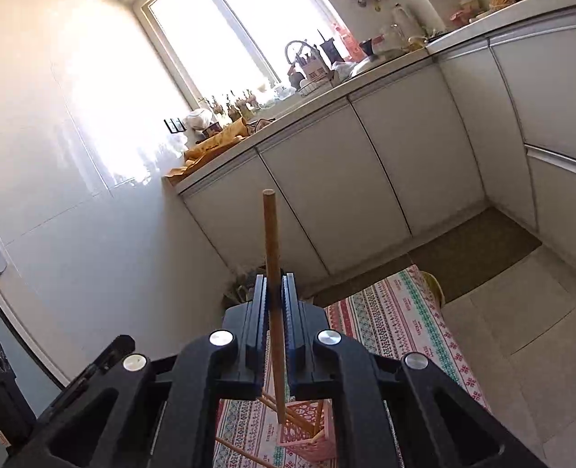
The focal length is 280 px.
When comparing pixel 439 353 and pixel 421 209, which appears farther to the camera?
pixel 421 209

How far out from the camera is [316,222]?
113.3 centimetres

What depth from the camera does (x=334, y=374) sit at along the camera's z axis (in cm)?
7.0

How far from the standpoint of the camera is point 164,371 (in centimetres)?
7.1

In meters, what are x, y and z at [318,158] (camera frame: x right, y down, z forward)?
(0.116, -0.283, 1.024)

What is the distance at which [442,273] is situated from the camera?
3.133 ft

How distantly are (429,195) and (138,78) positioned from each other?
60.07 inches

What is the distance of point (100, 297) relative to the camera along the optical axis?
60.1cm

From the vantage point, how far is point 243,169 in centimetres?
107.0

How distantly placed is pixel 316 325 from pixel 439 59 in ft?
3.639

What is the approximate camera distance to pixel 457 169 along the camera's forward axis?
38.44 inches

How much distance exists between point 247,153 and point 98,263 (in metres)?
0.673

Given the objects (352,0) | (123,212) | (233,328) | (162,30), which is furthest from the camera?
(162,30)

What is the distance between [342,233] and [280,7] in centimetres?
141.2

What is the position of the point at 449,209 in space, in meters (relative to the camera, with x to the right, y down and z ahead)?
(0.694, -0.095, 1.056)

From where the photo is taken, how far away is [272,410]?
1.564 feet

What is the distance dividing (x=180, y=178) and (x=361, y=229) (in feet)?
2.584

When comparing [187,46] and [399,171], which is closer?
[399,171]

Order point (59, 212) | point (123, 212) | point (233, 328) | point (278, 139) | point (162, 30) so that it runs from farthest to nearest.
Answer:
point (162, 30), point (278, 139), point (123, 212), point (59, 212), point (233, 328)

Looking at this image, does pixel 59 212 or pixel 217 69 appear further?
pixel 217 69

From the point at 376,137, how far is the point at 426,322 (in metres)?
0.728

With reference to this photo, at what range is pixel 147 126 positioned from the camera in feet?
3.628

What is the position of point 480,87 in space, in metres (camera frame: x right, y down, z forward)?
(0.620, -0.448, 0.637)
